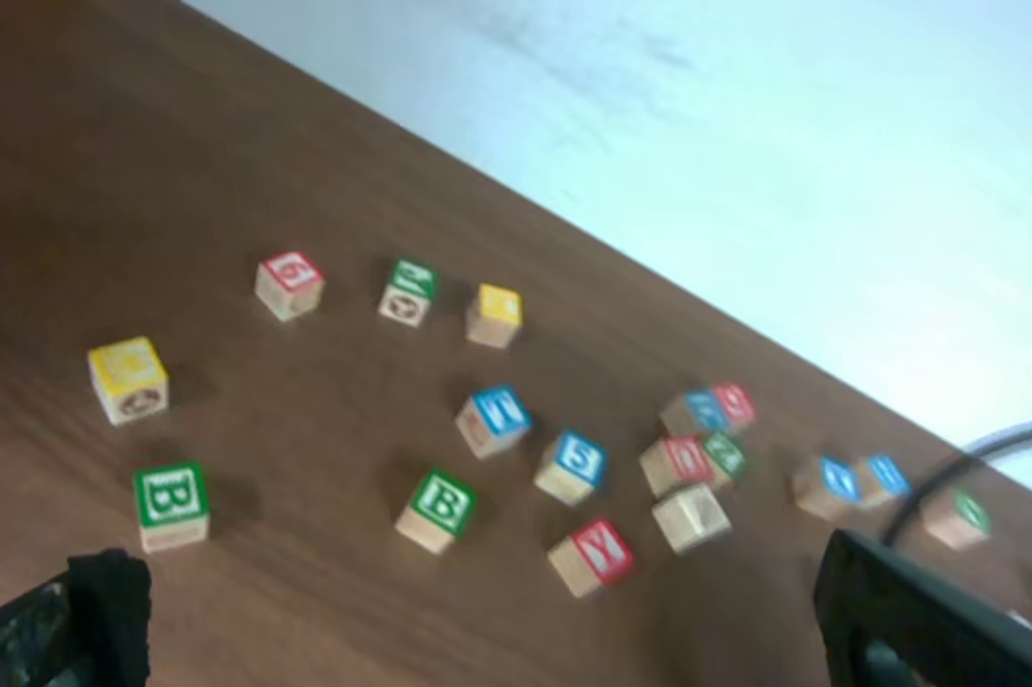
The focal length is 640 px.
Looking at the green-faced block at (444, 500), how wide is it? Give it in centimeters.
3.3 centimeters.

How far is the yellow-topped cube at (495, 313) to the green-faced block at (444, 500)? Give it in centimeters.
15.5 centimeters.

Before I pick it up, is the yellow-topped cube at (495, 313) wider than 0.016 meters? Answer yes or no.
Yes.

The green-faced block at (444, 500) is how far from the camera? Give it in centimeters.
35.9 centimeters.

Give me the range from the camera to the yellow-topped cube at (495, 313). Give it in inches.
18.1 inches.

